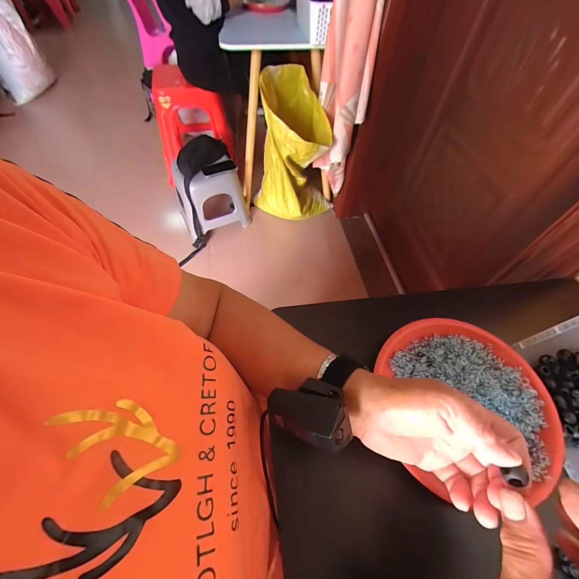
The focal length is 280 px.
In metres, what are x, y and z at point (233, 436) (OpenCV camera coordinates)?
(-0.043, 0.114, 0.219)

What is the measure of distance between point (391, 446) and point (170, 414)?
176 millimetres

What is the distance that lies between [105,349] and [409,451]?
243mm

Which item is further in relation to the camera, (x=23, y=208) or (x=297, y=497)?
(x=297, y=497)

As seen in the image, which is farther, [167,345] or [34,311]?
[167,345]

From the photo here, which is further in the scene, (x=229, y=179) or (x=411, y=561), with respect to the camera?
(x=229, y=179)

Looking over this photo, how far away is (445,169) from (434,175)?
0.060m

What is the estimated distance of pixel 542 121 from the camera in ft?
2.042

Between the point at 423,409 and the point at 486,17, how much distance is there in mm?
976

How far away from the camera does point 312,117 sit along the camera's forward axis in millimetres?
1175

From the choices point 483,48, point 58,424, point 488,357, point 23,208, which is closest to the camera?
point 58,424

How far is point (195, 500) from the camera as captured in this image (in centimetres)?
18.1

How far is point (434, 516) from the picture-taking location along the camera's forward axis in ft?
1.001

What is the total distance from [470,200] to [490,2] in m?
0.659

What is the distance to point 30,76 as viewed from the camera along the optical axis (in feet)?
6.089

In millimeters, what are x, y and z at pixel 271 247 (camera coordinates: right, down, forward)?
(-102, -238, 1595)

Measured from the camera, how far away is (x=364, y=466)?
0.340 m

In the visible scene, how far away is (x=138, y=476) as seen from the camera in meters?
0.157

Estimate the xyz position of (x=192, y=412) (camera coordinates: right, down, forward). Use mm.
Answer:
(-69, 87, 200)

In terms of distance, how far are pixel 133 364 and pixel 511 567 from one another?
0.260 meters

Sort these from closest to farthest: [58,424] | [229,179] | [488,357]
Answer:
1. [58,424]
2. [488,357]
3. [229,179]

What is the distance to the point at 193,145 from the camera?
1305 millimetres

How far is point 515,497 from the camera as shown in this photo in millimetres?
186
